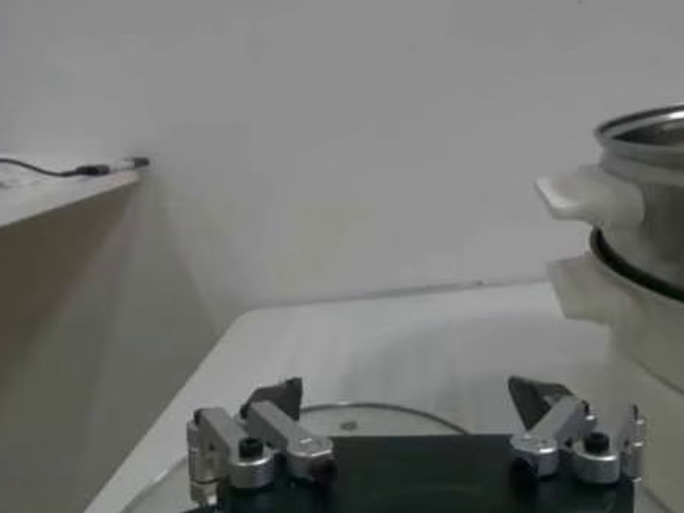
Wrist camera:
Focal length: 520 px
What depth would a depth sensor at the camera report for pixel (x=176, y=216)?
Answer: 74.4 cm
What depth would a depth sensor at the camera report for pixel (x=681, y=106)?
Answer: 38.4 cm
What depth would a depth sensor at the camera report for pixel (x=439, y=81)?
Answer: 62.8 cm
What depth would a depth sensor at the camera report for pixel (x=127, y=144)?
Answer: 72.7 cm
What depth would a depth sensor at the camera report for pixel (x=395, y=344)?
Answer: 57.7 cm
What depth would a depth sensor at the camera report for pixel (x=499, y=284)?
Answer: 68.3 cm
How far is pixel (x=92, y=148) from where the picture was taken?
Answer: 73.8 cm
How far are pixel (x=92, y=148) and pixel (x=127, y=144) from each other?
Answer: 5.2 cm
